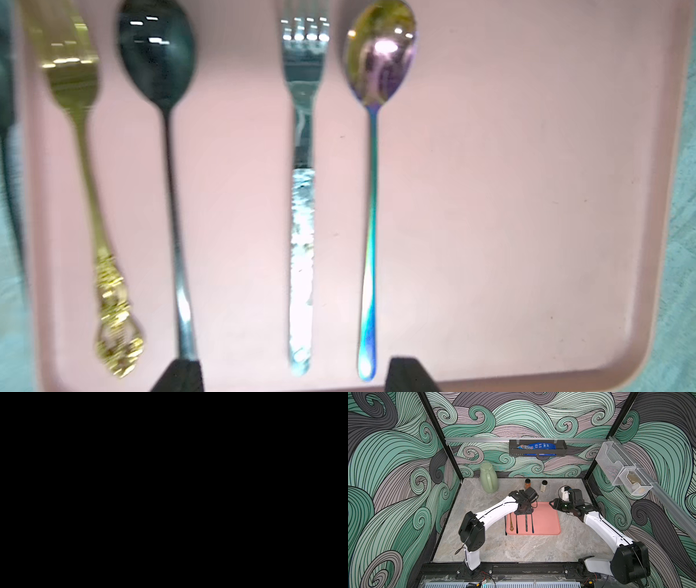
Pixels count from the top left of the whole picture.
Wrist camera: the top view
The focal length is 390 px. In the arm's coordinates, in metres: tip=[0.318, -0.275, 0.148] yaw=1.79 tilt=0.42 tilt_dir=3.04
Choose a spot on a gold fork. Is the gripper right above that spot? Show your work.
Gold fork: pixel (65, 45)
Where the gripper would land: (264, 225)
Offset right in the image ≈ -0.105 m
Offset up in the image ≈ 0.096 m
Image right, in the arm's axes = (cos(yaw), sin(yaw)) = (cos(1.79), sin(1.79)) = (-0.217, 0.976)
Image up, in the arm's axes = (-sin(yaw), cos(yaw)) = (-0.976, -0.217)
Move = offset right × image right + offset up × image up = -0.105 × (-0.217, 0.976) + 0.096 × (-0.976, -0.217) = (-0.071, -0.123) m
New position = tip + move = (0.318, -0.275) + (-0.071, -0.123) = (0.247, -0.398) m
Length of the move = √((-0.071)² + (-0.123)²) = 0.142 m
Lined up (within 0.02 m)? 0.142 ≥ 0.02, so no
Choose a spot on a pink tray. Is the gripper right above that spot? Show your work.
Pink tray: pixel (526, 163)
Where the gripper would land: (264, 225)
Offset right in the image ≈ 0.168 m
Offset up in the image ≈ 0.031 m
Image right, in the arm's axes = (cos(yaw), sin(yaw)) = (cos(1.79), sin(1.79)) = (-0.217, 0.976)
Image up, in the arm's axes = (-sin(yaw), cos(yaw)) = (-0.976, -0.217)
Move = offset right × image right + offset up × image up = 0.168 × (-0.217, 0.976) + 0.031 × (-0.976, -0.217) = (-0.067, 0.157) m
New position = tip + move = (0.318, -0.275) + (-0.067, 0.157) = (0.251, -0.118) m
Length of the move = √((-0.067)² + 0.157²) = 0.171 m
Lined up (within 0.02 m)? 0.171 ≥ 0.02, so no
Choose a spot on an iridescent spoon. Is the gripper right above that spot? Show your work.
Iridescent spoon: pixel (380, 58)
Where the gripper would land: (264, 225)
Offset right in the image ≈ 0.063 m
Offset up in the image ≈ 0.090 m
Image right, in the arm's axes = (cos(yaw), sin(yaw)) = (cos(1.79), sin(1.79)) = (-0.217, 0.976)
Image up, in the arm's axes = (-sin(yaw), cos(yaw)) = (-0.976, -0.217)
Move = offset right × image right + offset up × image up = 0.063 × (-0.217, 0.976) + 0.090 × (-0.976, -0.217) = (-0.102, 0.042) m
New position = tip + move = (0.318, -0.275) + (-0.102, 0.042) = (0.216, -0.233) m
Length of the move = √((-0.102)² + 0.042²) = 0.110 m
Lined up (within 0.02 m)? 0.110 ≥ 0.02, so no
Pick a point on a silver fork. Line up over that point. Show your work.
Silver fork: pixel (305, 163)
Where the gripper would land: (264, 225)
Offset right in the image ≈ 0.024 m
Offset up in the image ≈ 0.034 m
Image right, in the arm's axes = (cos(yaw), sin(yaw)) = (cos(1.79), sin(1.79)) = (-0.217, 0.976)
Image up, in the arm's axes = (-sin(yaw), cos(yaw)) = (-0.976, -0.217)
Move = offset right × image right + offset up × image up = 0.024 × (-0.217, 0.976) + 0.034 × (-0.976, -0.217) = (-0.038, 0.016) m
New position = tip + move = (0.318, -0.275) + (-0.038, 0.016) = (0.280, -0.259) m
Length of the move = √((-0.038)² + 0.016²) = 0.041 m
Lined up to begin with (within 0.02 m)? 0.041 ≥ 0.02, so no
